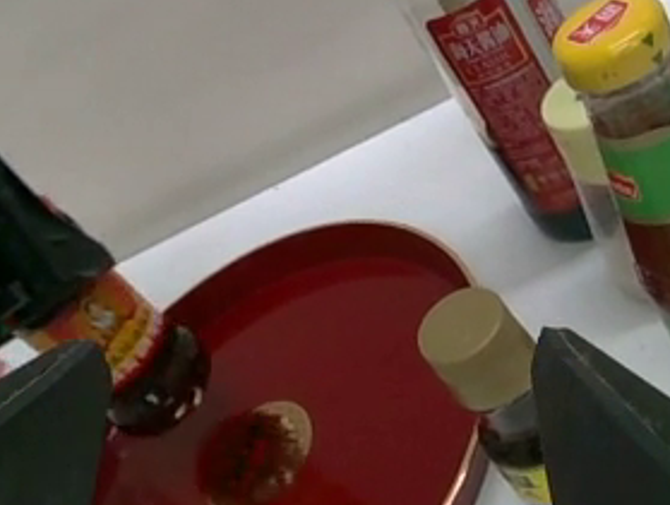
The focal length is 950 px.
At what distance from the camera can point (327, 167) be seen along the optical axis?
69.7 centimetres

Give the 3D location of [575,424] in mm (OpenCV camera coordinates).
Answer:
(31, 22, 124)

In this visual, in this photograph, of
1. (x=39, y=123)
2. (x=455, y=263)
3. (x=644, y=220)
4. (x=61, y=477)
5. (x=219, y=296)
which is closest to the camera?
(x=61, y=477)

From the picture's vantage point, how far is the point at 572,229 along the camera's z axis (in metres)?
0.487

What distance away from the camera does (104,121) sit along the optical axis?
729mm

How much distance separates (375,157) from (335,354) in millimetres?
180

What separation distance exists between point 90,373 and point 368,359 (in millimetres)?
385

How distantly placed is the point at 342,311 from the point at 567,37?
1.029ft

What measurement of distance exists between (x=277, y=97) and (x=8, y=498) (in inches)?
24.41

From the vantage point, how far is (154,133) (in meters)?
0.736

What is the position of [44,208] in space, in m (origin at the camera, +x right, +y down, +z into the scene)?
(-0.135, -0.021, 0.440)

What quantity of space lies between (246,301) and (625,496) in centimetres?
52.8

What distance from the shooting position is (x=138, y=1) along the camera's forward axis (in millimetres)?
656

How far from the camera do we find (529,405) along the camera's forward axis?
0.276m

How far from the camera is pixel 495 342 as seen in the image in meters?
0.264

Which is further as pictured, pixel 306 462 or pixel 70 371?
pixel 306 462

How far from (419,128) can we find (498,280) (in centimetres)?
18.4

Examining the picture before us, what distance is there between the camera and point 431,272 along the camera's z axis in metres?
0.532

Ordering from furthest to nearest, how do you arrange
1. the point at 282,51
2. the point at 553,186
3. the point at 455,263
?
the point at 282,51
the point at 455,263
the point at 553,186

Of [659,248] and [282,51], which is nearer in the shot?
[659,248]

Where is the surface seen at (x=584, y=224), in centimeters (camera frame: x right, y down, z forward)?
(12.7, -1.4, 48.0)

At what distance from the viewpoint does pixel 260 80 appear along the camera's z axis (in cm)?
70.0

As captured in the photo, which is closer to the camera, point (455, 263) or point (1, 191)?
point (1, 191)
